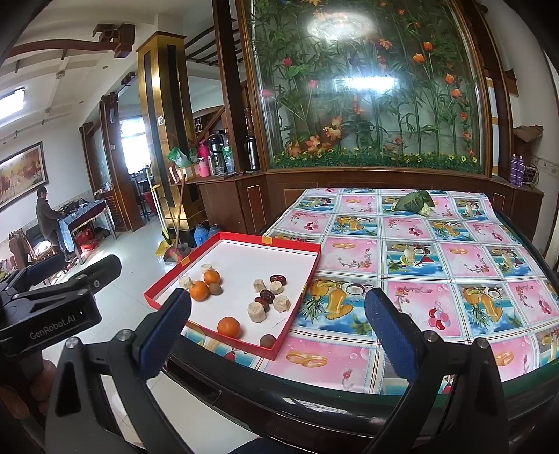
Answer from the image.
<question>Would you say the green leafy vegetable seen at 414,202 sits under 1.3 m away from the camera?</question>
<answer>Yes.</answer>
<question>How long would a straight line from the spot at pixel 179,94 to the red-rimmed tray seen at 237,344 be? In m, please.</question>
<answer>2.44 m.</answer>
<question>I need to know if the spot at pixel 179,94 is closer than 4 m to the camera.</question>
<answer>Yes.</answer>
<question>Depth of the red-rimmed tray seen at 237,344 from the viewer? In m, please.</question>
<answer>0.25 m.</answer>
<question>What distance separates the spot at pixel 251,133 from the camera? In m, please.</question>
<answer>1.67 m.</answer>
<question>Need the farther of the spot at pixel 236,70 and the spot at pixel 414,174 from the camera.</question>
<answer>The spot at pixel 236,70.</answer>
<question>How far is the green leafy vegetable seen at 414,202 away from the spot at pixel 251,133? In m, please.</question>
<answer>1.47 m.</answer>
